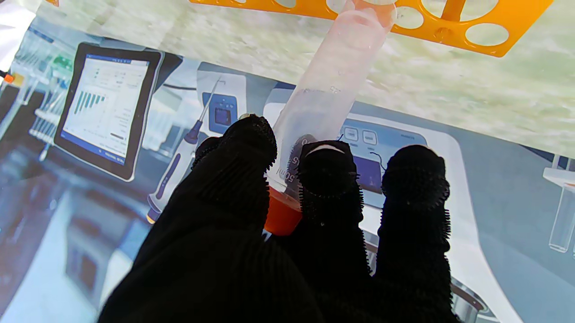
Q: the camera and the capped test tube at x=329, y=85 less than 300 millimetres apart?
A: Yes
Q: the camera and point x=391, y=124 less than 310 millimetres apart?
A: No
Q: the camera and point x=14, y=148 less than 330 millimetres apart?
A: No
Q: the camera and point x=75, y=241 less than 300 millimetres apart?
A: No
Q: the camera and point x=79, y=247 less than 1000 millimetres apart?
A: Yes
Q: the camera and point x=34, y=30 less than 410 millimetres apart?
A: No
